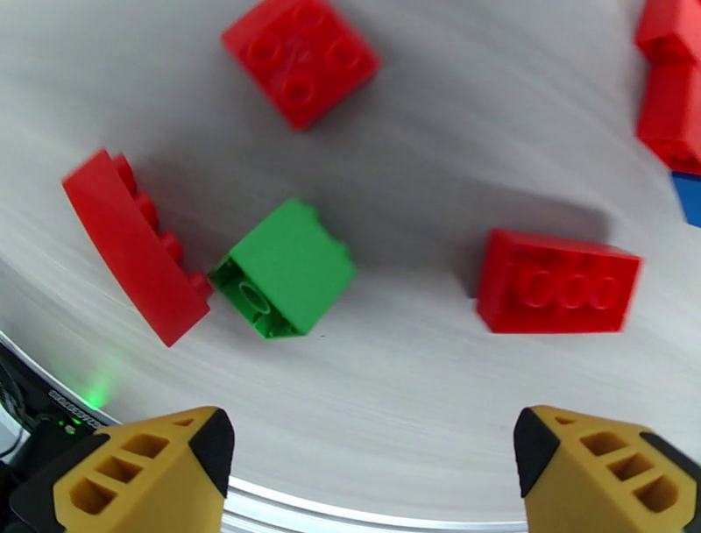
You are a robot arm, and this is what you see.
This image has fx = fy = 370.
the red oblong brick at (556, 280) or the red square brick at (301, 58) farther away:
red oblong brick
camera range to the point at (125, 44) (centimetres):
9.8
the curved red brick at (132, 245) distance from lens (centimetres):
9.3
